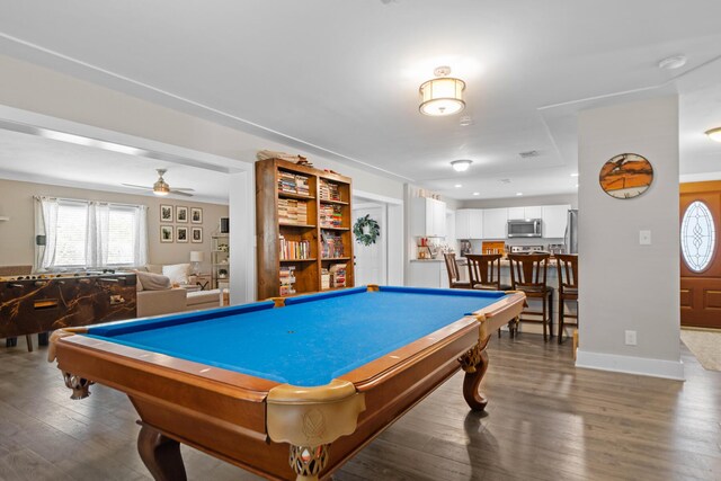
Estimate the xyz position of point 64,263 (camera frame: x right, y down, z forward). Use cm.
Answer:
(-535, 41, 704)

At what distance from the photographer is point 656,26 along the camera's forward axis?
224 centimetres

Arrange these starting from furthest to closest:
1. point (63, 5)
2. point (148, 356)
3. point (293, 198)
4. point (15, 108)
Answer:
point (293, 198)
point (15, 108)
point (63, 5)
point (148, 356)

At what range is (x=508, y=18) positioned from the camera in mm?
2156

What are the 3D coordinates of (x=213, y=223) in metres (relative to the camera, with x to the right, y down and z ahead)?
(-3.63, -0.42, 9.61)

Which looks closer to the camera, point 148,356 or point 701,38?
point 148,356

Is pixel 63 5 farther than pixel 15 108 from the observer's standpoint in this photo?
No

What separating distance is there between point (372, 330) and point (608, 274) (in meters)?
2.83

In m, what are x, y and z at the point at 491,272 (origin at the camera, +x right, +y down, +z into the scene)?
(1.63, 0.39, 4.84)

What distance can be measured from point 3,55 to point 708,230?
315 inches

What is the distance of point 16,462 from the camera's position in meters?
2.04

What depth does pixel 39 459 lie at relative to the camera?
208 centimetres

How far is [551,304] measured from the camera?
4715 mm

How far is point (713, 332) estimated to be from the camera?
5.20 m

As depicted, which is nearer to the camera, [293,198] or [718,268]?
[293,198]

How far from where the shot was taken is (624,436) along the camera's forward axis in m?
2.22

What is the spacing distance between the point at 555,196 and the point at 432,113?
7.51m

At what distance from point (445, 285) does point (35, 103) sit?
6.37m

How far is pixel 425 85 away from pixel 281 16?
3.89ft

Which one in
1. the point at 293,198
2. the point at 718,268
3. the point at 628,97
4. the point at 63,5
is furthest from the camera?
the point at 718,268

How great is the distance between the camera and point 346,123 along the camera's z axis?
12.9ft

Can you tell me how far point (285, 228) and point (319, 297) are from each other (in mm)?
1862

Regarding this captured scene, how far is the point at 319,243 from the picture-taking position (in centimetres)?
443
